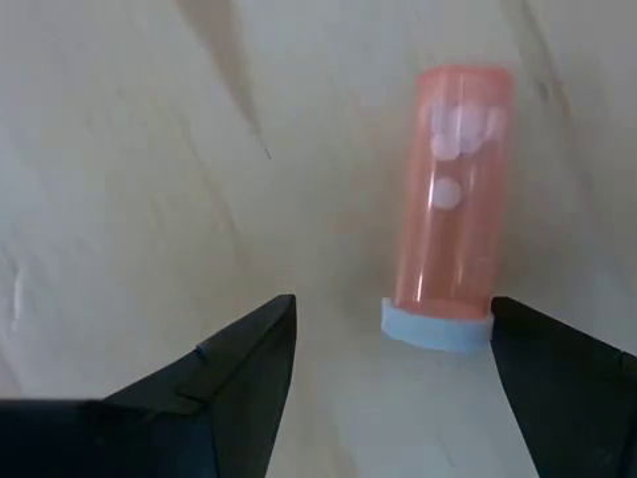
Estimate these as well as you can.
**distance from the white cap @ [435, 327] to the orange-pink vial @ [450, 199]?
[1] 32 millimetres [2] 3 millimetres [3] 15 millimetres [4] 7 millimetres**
1

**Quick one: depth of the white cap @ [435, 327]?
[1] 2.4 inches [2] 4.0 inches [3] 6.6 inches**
2

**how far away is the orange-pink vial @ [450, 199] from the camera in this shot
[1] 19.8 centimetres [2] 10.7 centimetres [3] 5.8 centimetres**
2

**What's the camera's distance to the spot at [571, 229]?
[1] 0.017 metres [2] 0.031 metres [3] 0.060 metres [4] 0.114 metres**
4

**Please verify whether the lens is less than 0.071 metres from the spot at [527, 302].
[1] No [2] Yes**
1

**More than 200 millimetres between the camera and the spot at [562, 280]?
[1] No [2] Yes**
1

